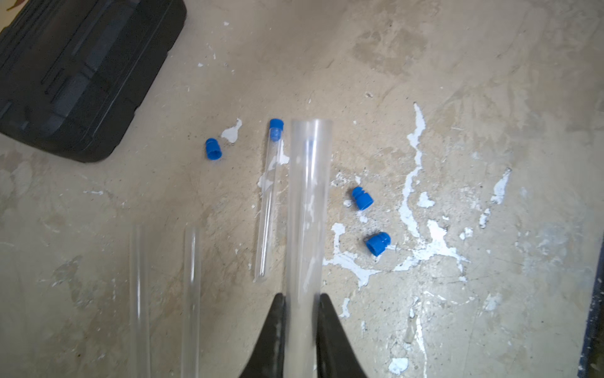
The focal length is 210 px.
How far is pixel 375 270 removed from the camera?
0.204 metres

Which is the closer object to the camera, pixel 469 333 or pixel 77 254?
pixel 469 333

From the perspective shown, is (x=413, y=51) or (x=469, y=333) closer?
(x=469, y=333)

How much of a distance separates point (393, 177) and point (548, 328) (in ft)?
0.573

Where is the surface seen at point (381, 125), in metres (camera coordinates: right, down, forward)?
(0.092, -0.065, 0.242)

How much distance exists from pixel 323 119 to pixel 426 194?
5.32 inches

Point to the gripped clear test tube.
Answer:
(308,209)

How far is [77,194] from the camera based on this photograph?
0.819ft

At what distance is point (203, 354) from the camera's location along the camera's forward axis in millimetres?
197

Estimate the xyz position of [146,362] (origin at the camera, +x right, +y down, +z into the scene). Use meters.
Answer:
(-0.145, 0.154, 0.198)

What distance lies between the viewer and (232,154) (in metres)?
0.247

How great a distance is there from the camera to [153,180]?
0.247 m

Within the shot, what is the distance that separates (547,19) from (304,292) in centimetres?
42.3

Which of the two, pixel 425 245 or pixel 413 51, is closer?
pixel 425 245

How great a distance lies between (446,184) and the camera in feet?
0.722

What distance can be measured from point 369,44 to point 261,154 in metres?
0.193

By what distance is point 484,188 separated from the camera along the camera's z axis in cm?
21.6

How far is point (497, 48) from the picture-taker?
0.257 metres
